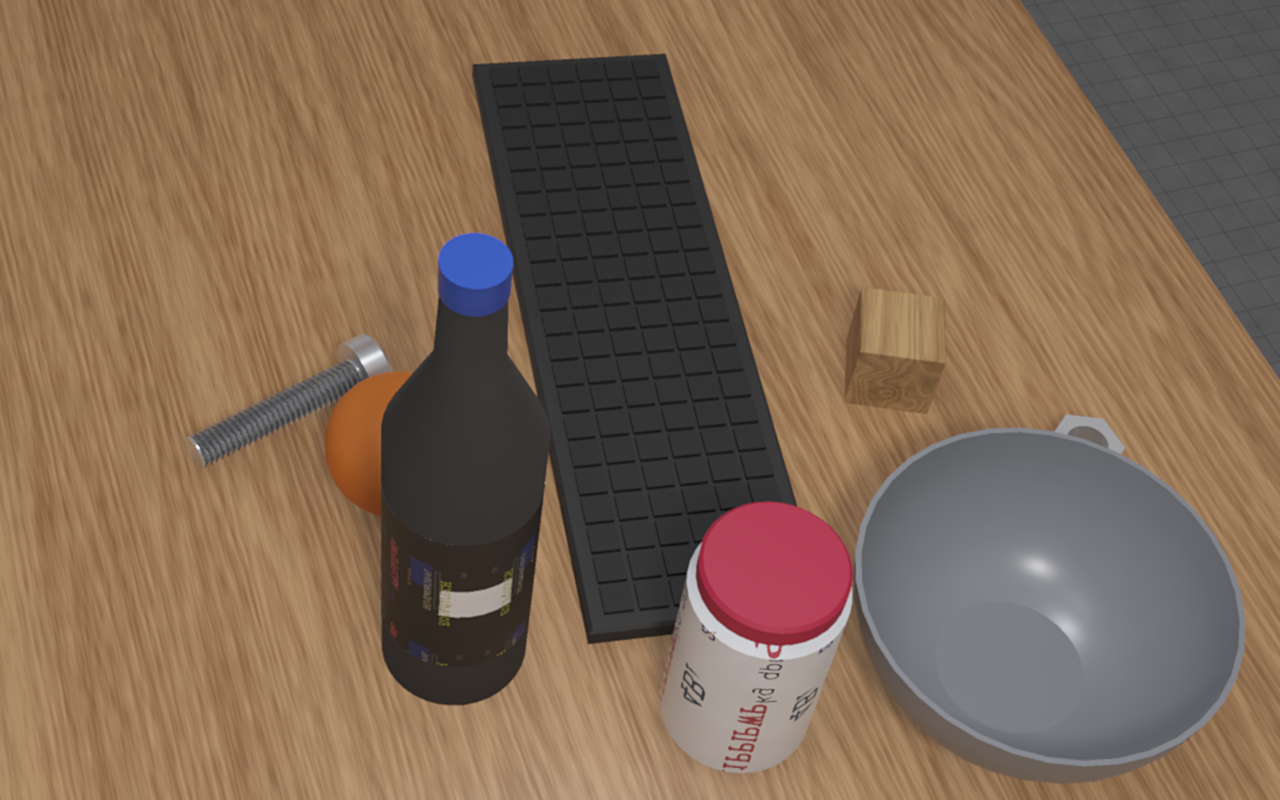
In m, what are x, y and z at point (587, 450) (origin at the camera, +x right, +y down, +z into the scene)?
(-0.029, 0.028, 1.074)

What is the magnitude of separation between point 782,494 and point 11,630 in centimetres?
41.6

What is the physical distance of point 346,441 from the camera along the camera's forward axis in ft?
3.30

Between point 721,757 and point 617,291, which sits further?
point 617,291

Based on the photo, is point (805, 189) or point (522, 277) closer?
point (522, 277)

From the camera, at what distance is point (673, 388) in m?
1.11

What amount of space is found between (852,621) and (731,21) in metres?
0.48

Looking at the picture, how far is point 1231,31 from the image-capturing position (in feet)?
8.07

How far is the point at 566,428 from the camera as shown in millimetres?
1082

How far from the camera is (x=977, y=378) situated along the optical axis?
1.16 m

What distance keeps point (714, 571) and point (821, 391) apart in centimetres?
27.6

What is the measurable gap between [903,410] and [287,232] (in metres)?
0.39

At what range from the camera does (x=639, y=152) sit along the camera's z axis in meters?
1.22

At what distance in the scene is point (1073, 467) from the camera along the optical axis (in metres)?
1.04

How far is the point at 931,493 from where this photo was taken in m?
1.04

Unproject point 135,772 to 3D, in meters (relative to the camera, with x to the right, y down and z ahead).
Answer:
(-0.248, 0.183, 0.947)

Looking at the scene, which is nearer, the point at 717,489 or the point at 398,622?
the point at 398,622
